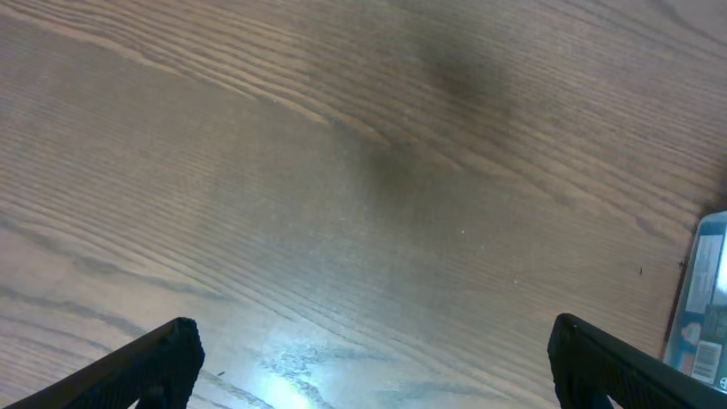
Has the spot at (291, 265) got more than 20 cm of space between it and the camera?
(A) Yes
(B) No
Answer: (A)
Has the spot at (557, 67) got more than 60 cm of space between it and the camera?
(A) No
(B) Yes
Answer: (A)
Has the spot at (314, 337) got more than 80 cm of space between it and the camera?
(A) No
(B) Yes
Answer: (A)
Has the spot at (259, 52) got more than 55 cm of space between it and the camera?
(A) Yes
(B) No
Answer: (B)
